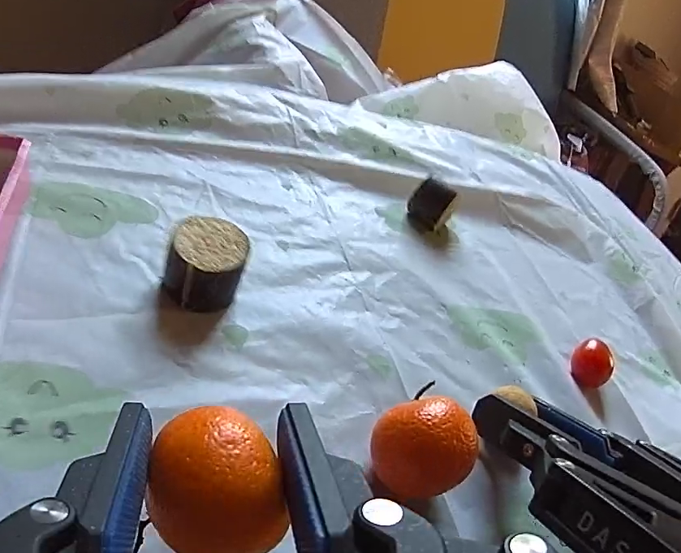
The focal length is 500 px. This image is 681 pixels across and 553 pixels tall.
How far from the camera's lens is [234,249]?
20.6 centimetres

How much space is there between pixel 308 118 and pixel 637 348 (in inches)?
12.45

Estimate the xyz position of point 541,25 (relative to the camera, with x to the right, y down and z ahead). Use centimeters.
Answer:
(64.1, -72.0, 126.9)

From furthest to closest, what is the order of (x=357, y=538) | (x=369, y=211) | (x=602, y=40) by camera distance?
(x=602, y=40) > (x=369, y=211) > (x=357, y=538)

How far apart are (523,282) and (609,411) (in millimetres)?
110

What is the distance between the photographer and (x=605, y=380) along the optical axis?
0.267 m

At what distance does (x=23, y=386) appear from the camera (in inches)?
5.65

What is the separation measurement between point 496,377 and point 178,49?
0.613 metres

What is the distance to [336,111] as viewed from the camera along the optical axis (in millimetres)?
414

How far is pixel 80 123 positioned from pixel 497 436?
0.298 m

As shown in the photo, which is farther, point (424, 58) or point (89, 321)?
point (424, 58)

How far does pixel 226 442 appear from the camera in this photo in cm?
10.2

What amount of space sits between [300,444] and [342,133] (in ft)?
1.053

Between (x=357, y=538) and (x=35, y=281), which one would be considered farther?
(x=35, y=281)

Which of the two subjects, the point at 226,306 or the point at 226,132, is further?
the point at 226,132

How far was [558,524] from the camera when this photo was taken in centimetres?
12.4

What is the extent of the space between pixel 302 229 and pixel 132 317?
4.72 inches

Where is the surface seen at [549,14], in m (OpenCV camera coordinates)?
(0.677, -0.764, 1.269)

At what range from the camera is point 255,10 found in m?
0.670

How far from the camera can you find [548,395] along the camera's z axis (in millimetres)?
253

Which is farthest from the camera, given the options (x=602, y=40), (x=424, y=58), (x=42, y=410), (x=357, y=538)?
(x=602, y=40)

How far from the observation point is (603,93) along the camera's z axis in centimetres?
141.9

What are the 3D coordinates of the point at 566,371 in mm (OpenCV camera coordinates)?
(139, 54, 275)
